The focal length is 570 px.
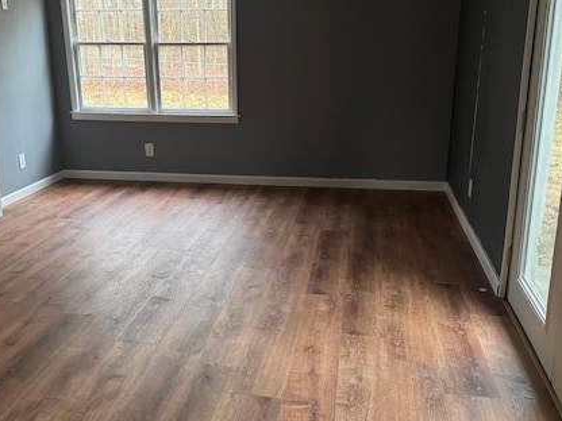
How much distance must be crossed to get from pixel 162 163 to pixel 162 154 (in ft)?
0.34

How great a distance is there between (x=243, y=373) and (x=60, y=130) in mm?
4393

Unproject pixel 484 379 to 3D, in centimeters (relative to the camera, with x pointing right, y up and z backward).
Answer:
(89, -75, -258)

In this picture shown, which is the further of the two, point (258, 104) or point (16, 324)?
point (258, 104)

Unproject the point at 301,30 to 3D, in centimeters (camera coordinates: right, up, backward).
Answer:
(20, 173, -544)

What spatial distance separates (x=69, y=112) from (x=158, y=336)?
3880 mm

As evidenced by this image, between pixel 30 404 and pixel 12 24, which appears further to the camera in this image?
pixel 12 24

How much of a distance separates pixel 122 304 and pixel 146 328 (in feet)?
1.14

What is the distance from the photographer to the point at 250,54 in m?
5.56

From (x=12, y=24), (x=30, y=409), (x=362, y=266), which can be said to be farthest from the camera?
(x=12, y=24)

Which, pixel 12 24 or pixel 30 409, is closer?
pixel 30 409

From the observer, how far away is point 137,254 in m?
3.99

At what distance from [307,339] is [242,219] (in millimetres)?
2055

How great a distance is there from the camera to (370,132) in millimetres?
5624

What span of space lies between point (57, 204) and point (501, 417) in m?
4.24

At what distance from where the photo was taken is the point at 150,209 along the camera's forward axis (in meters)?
5.05

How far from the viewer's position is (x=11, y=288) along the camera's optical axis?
342cm

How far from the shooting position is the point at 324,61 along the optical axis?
549 centimetres

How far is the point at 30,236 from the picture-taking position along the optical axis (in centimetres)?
433

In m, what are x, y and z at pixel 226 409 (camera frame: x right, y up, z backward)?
(-0.23, -0.82, -2.33)

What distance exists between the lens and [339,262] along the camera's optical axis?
388cm

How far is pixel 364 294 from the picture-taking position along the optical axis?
3403mm

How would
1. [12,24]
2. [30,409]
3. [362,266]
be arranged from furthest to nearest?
[12,24] > [362,266] > [30,409]
